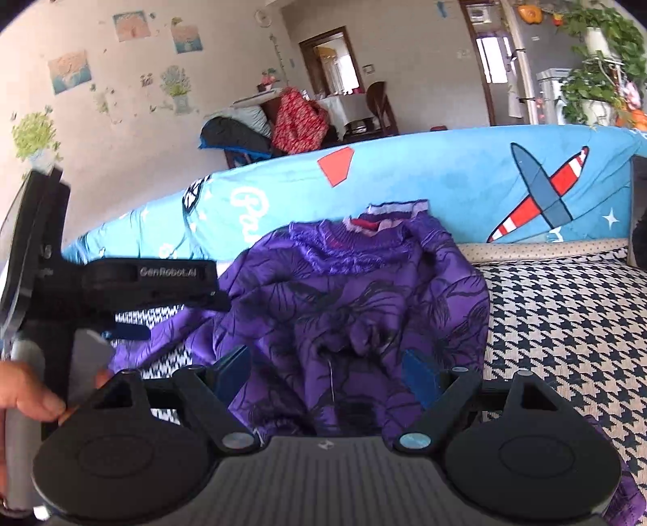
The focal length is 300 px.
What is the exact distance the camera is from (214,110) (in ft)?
7.198

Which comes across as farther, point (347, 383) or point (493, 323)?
point (493, 323)

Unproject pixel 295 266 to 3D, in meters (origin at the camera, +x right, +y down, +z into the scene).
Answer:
(-0.043, -0.021, 0.434)

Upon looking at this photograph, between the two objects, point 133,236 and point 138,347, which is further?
point 133,236

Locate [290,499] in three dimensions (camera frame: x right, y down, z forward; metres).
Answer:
(-0.006, 0.036, 0.040)

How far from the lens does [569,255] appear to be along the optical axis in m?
0.304

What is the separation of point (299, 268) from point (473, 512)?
16.15 inches

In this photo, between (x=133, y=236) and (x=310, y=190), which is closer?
(x=310, y=190)

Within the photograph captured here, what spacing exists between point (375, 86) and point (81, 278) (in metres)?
2.586

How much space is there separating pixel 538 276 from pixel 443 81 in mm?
4105

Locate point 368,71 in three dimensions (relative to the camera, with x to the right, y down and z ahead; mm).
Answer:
(613, -3014, 3556)

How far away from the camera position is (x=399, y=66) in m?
3.300

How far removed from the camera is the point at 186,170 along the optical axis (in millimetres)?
2043

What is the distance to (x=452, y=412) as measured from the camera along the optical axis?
0.216ft

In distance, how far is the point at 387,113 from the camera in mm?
2299

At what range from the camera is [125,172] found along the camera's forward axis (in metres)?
1.629

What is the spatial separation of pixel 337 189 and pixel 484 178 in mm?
218

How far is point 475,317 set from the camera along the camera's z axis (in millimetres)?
270

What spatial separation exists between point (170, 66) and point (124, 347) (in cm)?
245.0

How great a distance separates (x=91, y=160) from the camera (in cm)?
140.5

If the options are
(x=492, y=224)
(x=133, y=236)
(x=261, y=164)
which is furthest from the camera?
(x=133, y=236)

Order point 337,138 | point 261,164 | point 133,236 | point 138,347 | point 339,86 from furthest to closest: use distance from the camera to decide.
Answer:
point 339,86 → point 337,138 → point 133,236 → point 261,164 → point 138,347

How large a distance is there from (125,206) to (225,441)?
84.84 inches
